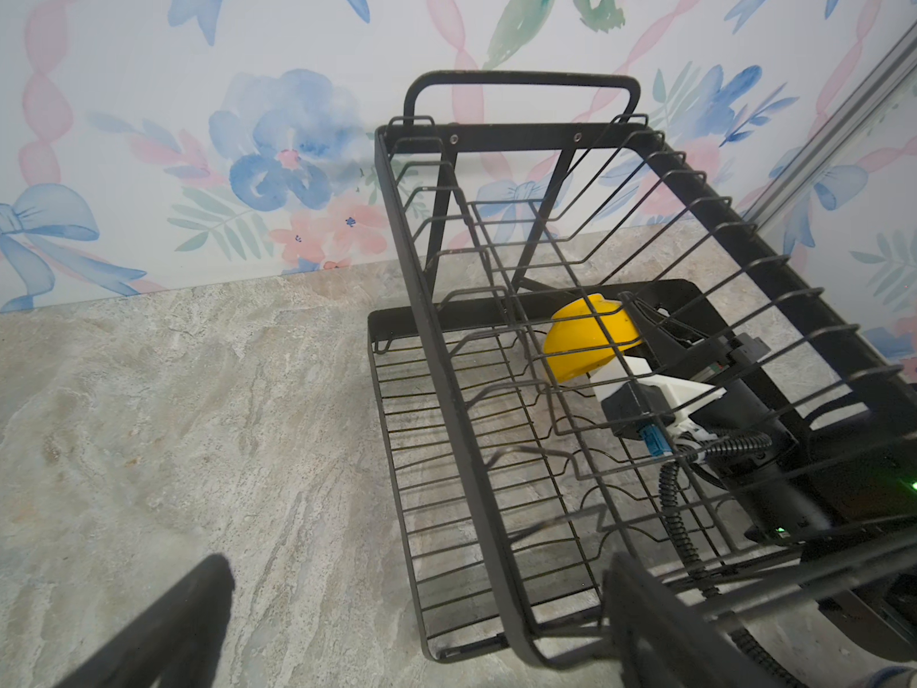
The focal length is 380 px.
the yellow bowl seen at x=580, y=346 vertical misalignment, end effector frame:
down by 6 centimetres
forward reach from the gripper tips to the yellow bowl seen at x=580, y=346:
25 centimetres
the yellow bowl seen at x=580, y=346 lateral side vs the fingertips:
right
